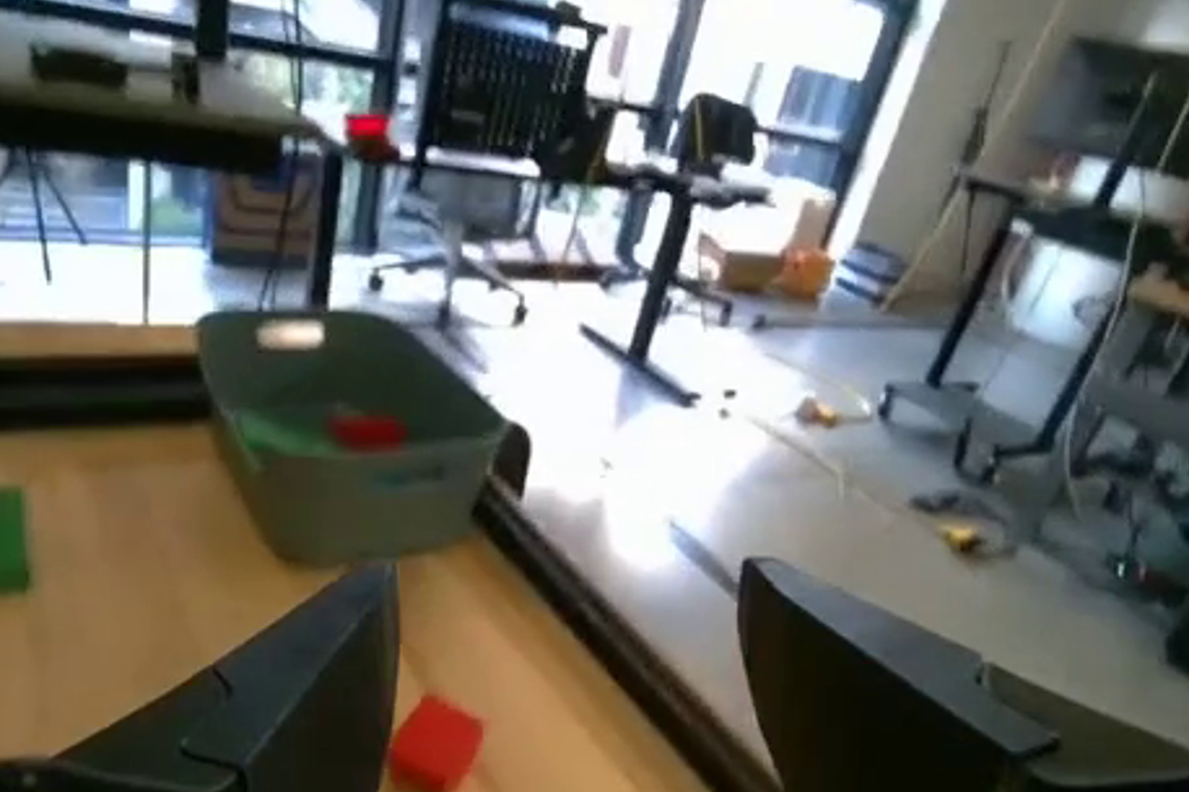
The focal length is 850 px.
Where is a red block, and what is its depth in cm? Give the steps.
Position in the image: (440, 741)
Edges: (414, 790), (455, 707)
Size in the image = √((455 − 414)² + (790 − 707)²) = 93 px
Physical size ≈ 3.7 cm
Distance = focal length × physical size ÷ size in the image = 850 × 3.7 ÷ 93 = 33.8 cm
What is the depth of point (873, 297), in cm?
443.3
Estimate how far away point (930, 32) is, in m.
3.876
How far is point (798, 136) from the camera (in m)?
4.202
